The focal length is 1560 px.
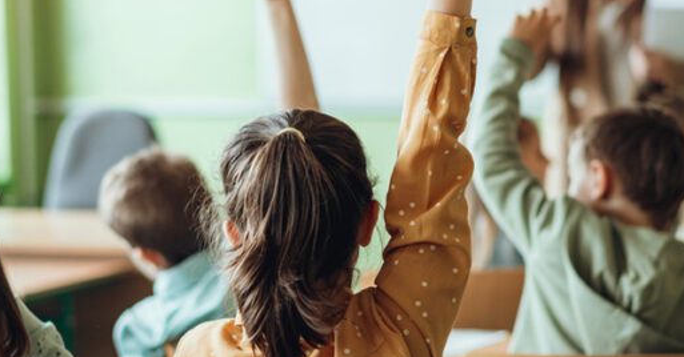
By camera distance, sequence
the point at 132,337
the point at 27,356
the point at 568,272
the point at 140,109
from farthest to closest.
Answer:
the point at 140,109 > the point at 132,337 > the point at 568,272 > the point at 27,356

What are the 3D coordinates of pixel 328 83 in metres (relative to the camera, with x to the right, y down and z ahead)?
(-0.05, -0.34, 5.56)

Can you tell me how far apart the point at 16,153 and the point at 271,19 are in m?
3.66

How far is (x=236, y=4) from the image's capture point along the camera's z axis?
5689 millimetres

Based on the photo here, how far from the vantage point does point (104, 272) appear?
13.2ft

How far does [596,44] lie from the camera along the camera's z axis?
500 centimetres

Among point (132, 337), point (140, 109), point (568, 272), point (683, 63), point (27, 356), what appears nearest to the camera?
point (27, 356)

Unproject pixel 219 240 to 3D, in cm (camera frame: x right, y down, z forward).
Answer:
(-14, 7, 177)

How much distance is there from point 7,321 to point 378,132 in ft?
12.0

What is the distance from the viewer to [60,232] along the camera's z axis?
4.48 meters

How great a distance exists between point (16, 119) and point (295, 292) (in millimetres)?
4492

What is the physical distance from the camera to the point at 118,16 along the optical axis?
19.3ft

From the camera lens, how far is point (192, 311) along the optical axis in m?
2.83

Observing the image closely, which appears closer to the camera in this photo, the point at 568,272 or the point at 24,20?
the point at 568,272

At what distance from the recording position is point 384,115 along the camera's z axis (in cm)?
551

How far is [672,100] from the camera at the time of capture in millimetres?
4127

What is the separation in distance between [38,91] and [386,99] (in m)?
1.43

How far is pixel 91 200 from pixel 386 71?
3.68 ft

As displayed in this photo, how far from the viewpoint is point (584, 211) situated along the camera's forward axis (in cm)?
243

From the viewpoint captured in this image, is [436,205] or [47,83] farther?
[47,83]

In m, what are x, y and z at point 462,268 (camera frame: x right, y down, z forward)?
(0.13, 0.10, 1.71)

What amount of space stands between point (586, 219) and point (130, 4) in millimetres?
3692

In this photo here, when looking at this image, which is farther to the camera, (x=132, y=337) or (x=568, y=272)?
(x=132, y=337)
